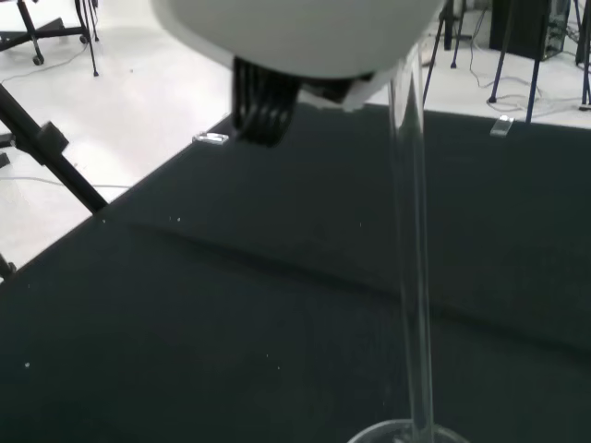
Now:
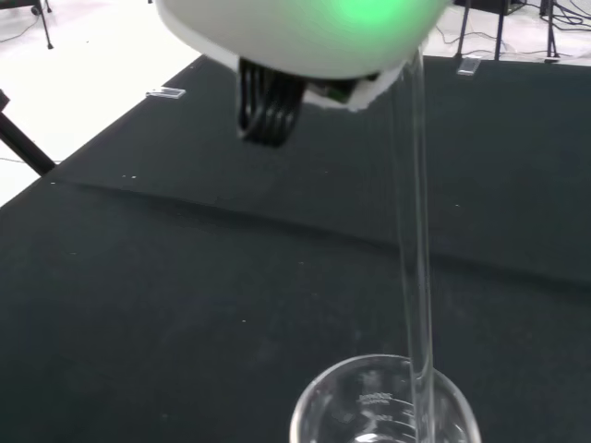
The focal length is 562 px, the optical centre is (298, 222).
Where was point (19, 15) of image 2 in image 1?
[68, 42]
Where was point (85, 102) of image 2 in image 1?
[126, 130]
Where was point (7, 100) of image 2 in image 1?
[66, 142]
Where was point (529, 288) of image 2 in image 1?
[555, 355]
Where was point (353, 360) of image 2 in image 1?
[384, 424]
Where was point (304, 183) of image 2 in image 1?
[339, 235]
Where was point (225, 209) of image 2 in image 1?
[264, 256]
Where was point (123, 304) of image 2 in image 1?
[166, 344]
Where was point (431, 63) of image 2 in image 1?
[466, 122]
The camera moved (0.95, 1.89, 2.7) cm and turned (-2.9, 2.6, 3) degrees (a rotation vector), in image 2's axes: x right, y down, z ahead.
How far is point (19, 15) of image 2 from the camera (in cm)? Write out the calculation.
Same point in image 1: (68, 42)
Lens distortion: small
Without the rotation = (68, 42) rotated by (2.9, -2.6, -3) degrees = (23, 20)
Parallax in y = 20 − 15 = 5 px, too small to triangulate
Estimated depth ≈ 339.7 cm
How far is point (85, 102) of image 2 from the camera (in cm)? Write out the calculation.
Same point in image 1: (126, 130)
Lens distortion: small
Without the rotation = (126, 130) rotated by (2.9, -2.6, -3) degrees = (90, 109)
Parallax in y = 109 − 102 = 7 px, too small to triangulate
Estimated depth ≈ 238.6 cm
